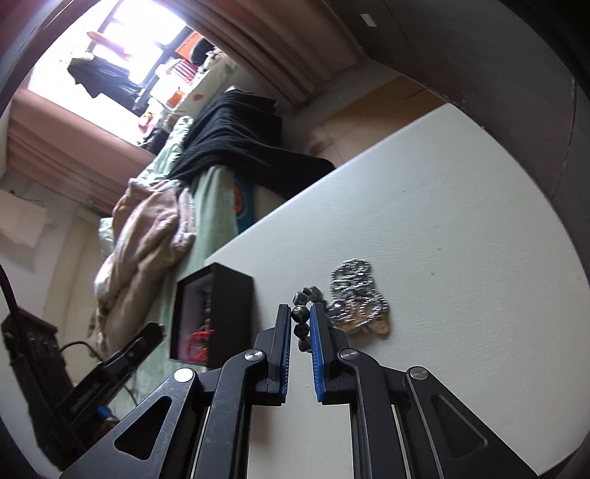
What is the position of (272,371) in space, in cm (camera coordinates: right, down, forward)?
(-1.0, 4.4, 7.6)

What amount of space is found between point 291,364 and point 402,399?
0.513 ft

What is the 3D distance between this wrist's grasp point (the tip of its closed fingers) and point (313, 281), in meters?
0.092

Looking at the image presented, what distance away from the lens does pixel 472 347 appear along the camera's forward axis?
0.110 m

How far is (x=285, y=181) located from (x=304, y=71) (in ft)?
3.103

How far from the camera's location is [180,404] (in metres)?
0.051

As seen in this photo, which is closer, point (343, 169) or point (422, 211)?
point (422, 211)

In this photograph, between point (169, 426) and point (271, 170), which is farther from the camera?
point (271, 170)

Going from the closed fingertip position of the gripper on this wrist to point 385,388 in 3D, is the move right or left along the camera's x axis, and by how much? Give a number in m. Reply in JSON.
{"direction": "right", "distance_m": 0.026}

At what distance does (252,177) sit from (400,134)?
1.807 feet

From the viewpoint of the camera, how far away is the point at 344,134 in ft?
3.086

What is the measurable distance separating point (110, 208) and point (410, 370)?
2.516m

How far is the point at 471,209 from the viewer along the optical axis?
13.9 centimetres

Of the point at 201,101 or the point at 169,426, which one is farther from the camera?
the point at 201,101

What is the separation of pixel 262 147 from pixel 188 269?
0.488m

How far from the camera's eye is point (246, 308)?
0.254 m

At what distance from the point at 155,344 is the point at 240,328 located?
0.332ft

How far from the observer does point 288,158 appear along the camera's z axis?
0.750 meters

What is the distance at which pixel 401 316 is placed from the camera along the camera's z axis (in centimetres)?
15.4

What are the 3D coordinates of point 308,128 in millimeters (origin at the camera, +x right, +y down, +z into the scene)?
(58, -712, 1148)

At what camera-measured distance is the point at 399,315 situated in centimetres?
15.5

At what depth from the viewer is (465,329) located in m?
0.118

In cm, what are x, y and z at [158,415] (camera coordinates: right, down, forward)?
(-4.5, 5.2, 4.8)

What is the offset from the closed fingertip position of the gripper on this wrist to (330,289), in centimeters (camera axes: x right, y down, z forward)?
(2.8, -0.4, 7.5)

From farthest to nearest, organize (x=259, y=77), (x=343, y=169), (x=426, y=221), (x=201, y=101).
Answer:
(x=201, y=101) → (x=259, y=77) → (x=343, y=169) → (x=426, y=221)

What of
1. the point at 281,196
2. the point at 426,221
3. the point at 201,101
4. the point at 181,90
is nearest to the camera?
the point at 426,221

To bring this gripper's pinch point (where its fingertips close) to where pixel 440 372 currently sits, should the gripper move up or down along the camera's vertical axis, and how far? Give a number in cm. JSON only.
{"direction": "down", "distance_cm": 4.6}
